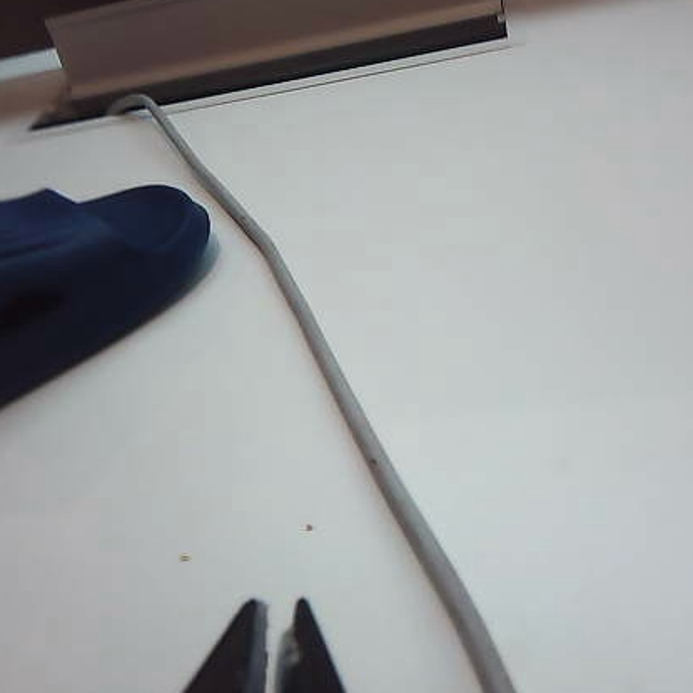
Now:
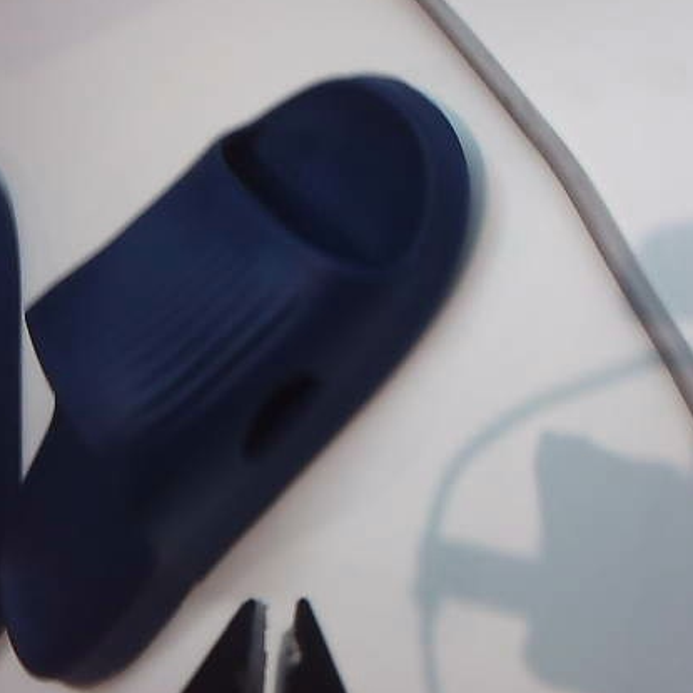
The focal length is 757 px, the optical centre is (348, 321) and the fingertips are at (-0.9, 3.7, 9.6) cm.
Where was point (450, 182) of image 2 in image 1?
[196, 225]
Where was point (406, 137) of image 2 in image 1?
[178, 204]
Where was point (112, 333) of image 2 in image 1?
out of view
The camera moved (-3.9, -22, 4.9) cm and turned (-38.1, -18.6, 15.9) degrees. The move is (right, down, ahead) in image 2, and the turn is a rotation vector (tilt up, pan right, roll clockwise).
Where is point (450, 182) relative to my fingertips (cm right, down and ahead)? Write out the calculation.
Same point in image 1: (196, 225)
Lens distortion: small
Without the rotation = (196, 225) rotated by (38.1, 18.6, -15.9) degrees = (324, -396)
Parallax in y = -396 − 182 = -578 px
Pixels from centre = -396 − 321 = -717 px
Depth = (focal length × move down − pixels from centre × move ahead) ÷ parallax = (757 × (-22) − (-717) × 4.9) ÷ (-578) = (-16654 − (-3513.3)) ÷ (-578) = -13140.7 ÷ (-578) = 22.7 cm
Right of the camera = (x − centre x) × depth ÷ focal length = (450 − 348) × 22.7 ÷ 757 = 3.1 cm
Down from the camera = (y − centre y) × depth ÷ focal length = (182 − 321) × 22.7 ÷ 757 = -4.2 cm
Offset = (right, down, depth) − fingertips = (3.1, -4.2, 22.7) − (-0.9, 3.7, 9.6) = (4.0, -7.9, 13.1) cm
Between the fingers? no
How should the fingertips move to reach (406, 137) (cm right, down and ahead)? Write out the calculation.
Same point in image 1: (178, 204)
Lens distortion: small
Without the rotation = (178, 204) rotated by (38.1, 18.6, -15.9) degrees = (291, -420)
Parallax in y = -420 − 137 = -557 px
Pixels from centre = -420 − 321 = -741 px
Depth = (focal length × move down − pixels from centre × move ahead) ÷ parallax = (757 × (-22) − (-741) × 4.9) ÷ (-557) = (-16654 − (-3630.9)) ÷ (-557) = -13023.1 ÷ (-557) = 23.4 cm
Right of the camera = (x − centre x) × depth ÷ focal length = (406 − 348) × 23.4 ÷ 757 = 1.8 cm
Down from the camera = (y − centre y) × depth ÷ focal length = (137 − 321) × 23.4 ÷ 757 = -5.7 cm
Offset = (right, down, depth) − fingertips = (1.8, -5.7, 23.4) − (-0.9, 3.7, 9.6) = (2.7, -9.4, 13.8) cm
Between the fingers? no
